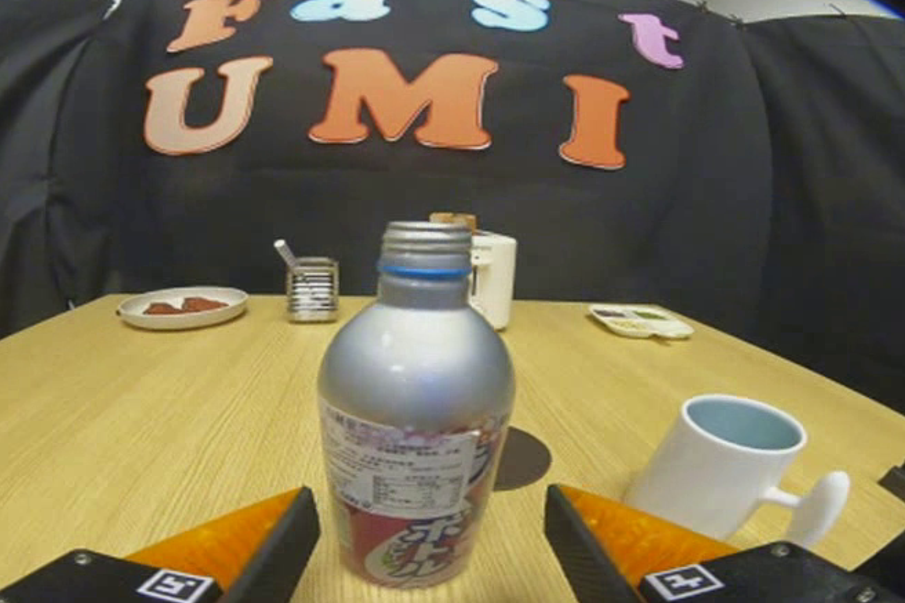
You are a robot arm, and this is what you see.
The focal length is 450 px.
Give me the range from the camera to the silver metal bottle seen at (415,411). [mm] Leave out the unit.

129

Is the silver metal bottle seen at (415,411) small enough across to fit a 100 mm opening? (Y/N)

Y

